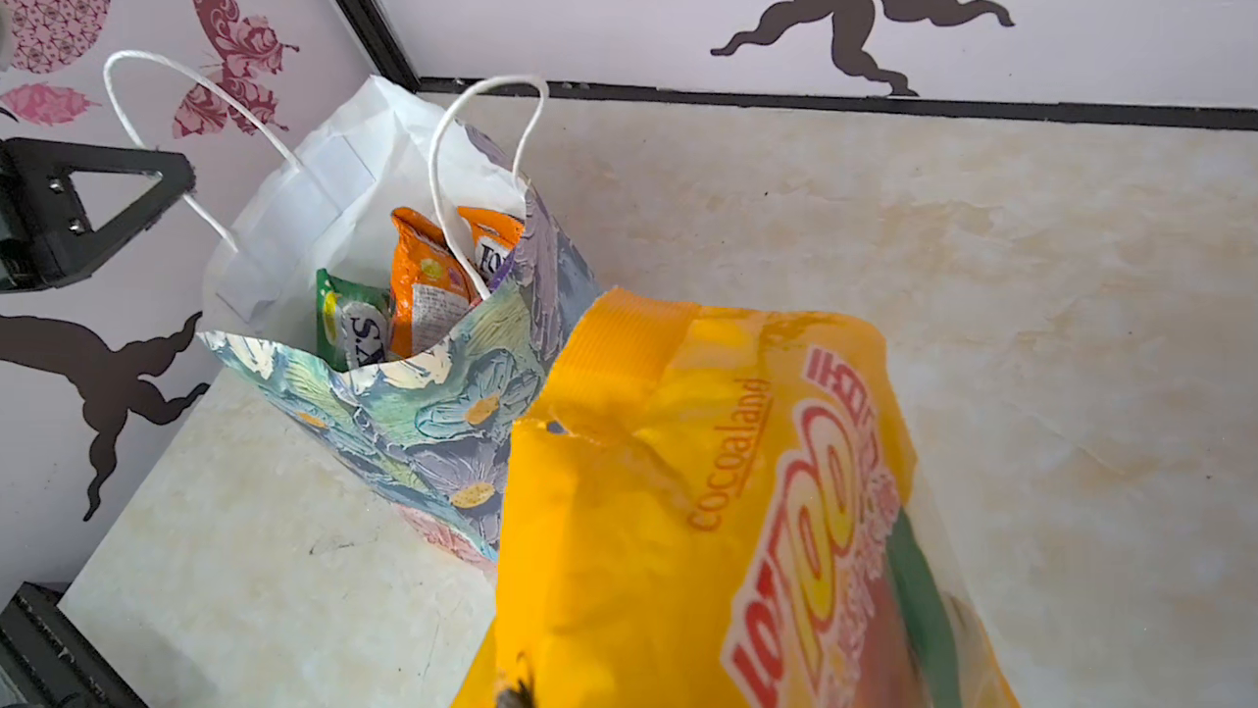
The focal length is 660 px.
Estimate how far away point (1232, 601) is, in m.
0.34
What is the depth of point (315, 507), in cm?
60.5
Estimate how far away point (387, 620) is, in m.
0.52
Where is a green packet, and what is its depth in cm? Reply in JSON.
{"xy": [350, 319], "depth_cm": 41.1}
